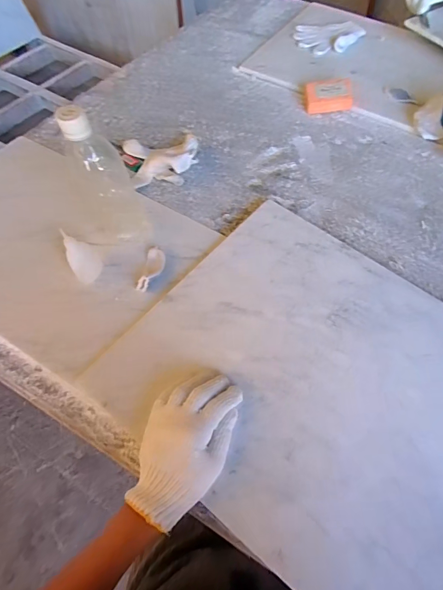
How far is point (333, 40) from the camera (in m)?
0.85
